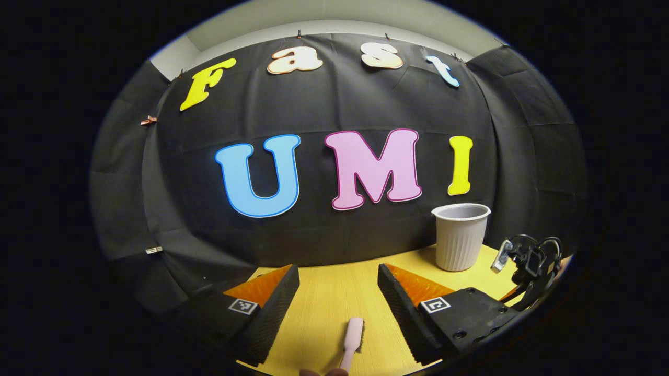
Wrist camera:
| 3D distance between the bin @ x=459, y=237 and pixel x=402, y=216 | 0.24m |
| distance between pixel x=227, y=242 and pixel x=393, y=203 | 0.69m |
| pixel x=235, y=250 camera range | 0.59m |
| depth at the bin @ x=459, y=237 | 0.42m |
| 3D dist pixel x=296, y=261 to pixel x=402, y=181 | 0.54m |
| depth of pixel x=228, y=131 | 0.48m |
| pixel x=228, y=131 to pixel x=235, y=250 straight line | 0.55m |
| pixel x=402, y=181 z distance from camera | 0.55m |
